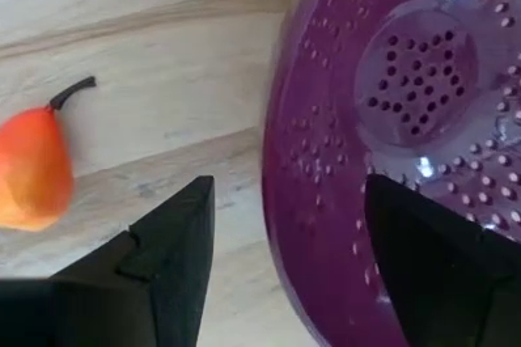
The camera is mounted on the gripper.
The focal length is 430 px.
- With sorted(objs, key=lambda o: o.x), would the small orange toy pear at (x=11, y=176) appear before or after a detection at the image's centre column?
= before
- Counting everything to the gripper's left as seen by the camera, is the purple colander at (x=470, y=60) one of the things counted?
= no
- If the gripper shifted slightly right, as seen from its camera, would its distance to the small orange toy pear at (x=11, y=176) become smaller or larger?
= larger
